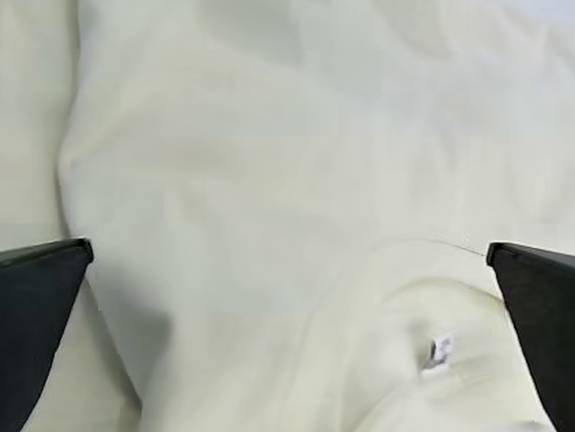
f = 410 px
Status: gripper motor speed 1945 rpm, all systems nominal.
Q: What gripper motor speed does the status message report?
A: The reported gripper motor speed is 1945 rpm.
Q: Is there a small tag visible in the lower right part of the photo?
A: Yes, a small tag is visible there.
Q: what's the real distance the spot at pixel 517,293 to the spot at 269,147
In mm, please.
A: 93 millimeters
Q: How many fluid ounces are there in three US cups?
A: There are 24 US fluid ounces in three US cups.
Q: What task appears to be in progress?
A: The gripper appears to be handling a pale piece of fabric, although the exact goal is not clear.
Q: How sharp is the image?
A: The image is rather soft and blurry, with little fine detail visible.
